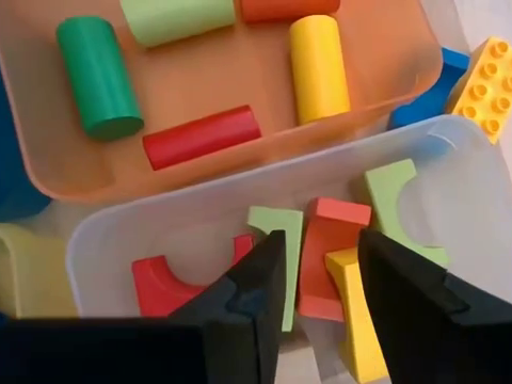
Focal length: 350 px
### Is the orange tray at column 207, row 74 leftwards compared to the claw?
Yes.

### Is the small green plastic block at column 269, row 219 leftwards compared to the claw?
Yes.

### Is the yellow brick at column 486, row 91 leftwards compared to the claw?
No.

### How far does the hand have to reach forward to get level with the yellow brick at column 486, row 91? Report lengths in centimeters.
Close to 11.9 cm.

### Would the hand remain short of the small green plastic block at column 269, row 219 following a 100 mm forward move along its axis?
No.

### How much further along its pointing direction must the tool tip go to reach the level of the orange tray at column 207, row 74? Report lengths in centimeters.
Something like 13.3 cm.

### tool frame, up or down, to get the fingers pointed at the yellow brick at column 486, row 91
Move the gripper up.

